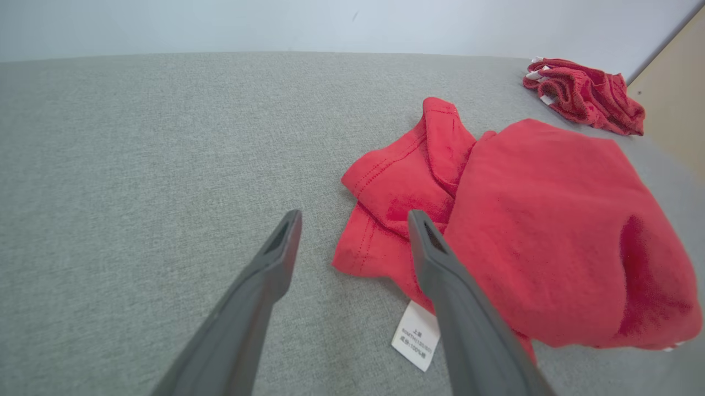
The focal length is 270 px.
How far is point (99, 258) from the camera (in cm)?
13.4
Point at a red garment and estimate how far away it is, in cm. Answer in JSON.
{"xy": [586, 91], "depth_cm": 33.7}
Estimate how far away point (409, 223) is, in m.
0.104
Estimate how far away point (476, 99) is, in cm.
32.8
